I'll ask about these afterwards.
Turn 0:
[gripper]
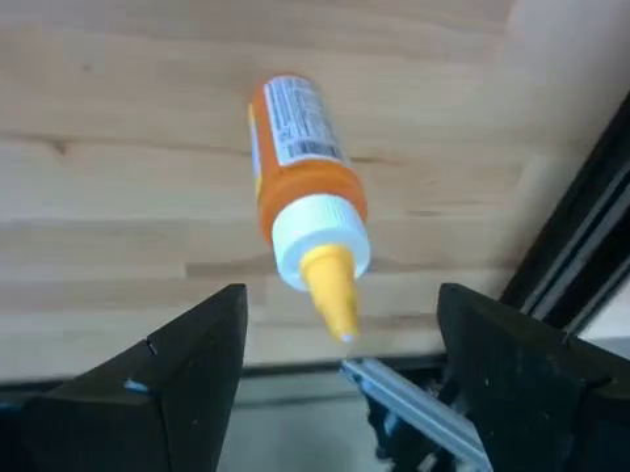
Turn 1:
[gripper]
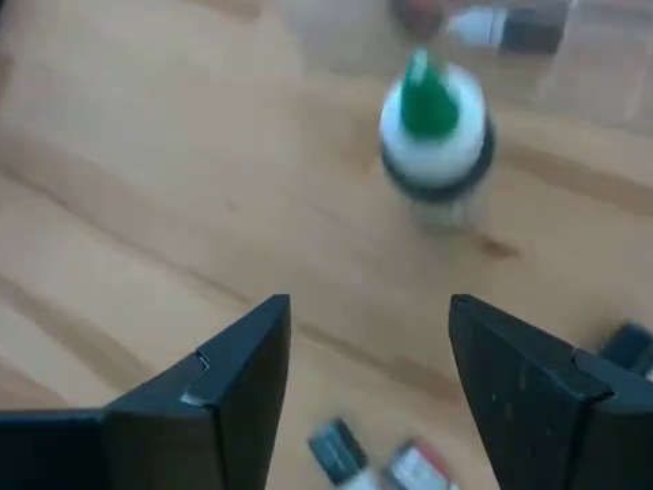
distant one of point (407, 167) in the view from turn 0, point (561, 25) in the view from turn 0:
point (407, 167) in the view from turn 0
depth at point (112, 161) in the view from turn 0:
19.5 centimetres
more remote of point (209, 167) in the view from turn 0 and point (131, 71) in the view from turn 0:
point (209, 167) in the view from turn 0
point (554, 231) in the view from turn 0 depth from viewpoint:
27.8 centimetres
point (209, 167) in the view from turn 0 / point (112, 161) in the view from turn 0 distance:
4.3 centimetres
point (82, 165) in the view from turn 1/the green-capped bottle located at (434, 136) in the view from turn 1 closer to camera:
the green-capped bottle located at (434, 136) in the view from turn 1
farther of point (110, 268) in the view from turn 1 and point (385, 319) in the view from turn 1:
point (110, 268) in the view from turn 1
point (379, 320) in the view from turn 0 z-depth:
31.3 centimetres
